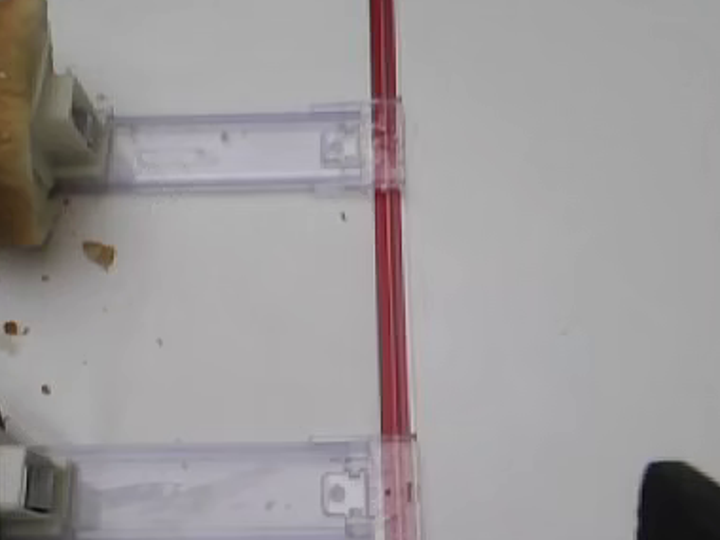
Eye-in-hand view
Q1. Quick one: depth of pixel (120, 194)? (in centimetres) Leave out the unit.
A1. 35.6

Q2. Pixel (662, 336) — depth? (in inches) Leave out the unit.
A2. 13.0

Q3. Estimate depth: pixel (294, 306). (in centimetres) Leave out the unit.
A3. 33.7

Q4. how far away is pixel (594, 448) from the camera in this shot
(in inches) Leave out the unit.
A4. 12.4

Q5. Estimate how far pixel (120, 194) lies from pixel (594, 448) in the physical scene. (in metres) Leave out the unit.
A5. 0.198

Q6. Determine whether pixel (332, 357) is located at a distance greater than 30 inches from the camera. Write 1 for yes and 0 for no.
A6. 0

